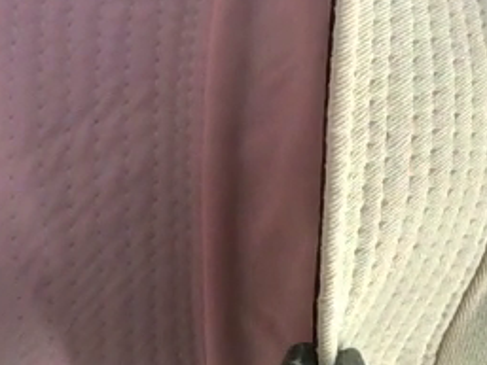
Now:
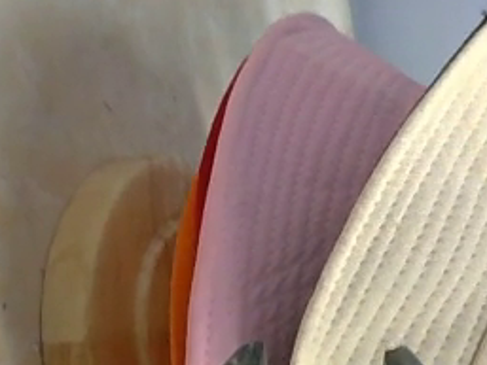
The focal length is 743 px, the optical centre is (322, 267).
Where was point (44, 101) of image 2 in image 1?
out of view
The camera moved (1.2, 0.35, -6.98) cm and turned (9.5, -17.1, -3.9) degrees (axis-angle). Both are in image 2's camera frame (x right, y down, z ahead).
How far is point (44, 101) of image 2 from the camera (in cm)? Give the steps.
In image 1: out of view, so can't triangulate
Estimated depth ≈ 28.6 cm
